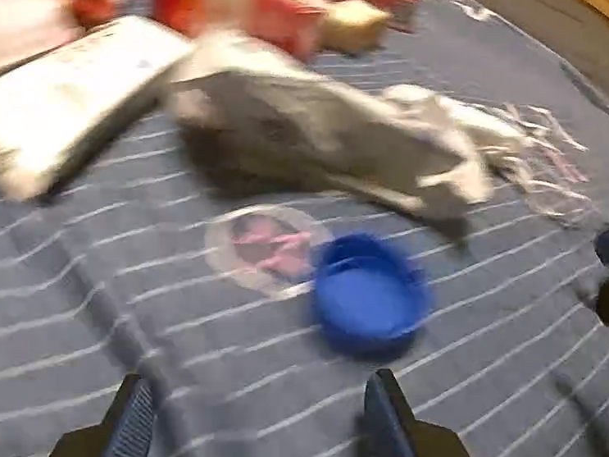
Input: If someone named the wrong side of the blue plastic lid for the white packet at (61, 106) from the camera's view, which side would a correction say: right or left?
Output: Left
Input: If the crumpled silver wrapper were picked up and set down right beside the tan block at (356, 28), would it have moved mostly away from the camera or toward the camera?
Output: Away from the camera
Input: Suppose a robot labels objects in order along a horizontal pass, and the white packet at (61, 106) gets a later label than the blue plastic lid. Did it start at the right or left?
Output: Right
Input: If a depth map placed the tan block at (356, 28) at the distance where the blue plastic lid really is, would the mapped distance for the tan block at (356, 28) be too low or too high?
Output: Too low
